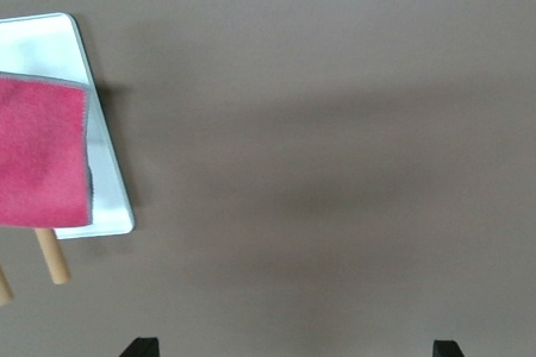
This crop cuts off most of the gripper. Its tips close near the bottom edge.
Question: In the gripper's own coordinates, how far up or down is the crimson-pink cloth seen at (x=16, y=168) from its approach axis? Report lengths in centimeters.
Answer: The gripper's vertical error to the crimson-pink cloth seen at (x=16, y=168), expressed in its own frame, is 4.8 centimeters up.

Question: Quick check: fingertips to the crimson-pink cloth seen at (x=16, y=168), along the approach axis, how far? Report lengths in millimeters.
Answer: Around 224 millimeters forward.

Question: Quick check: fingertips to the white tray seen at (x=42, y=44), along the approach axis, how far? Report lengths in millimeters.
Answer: Around 307 millimeters forward.

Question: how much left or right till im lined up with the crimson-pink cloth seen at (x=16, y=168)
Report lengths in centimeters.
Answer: For the crimson-pink cloth seen at (x=16, y=168): 25.2 centimeters left.

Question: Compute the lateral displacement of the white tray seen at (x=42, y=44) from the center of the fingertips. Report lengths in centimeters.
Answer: Just about 27.5 centimeters left.

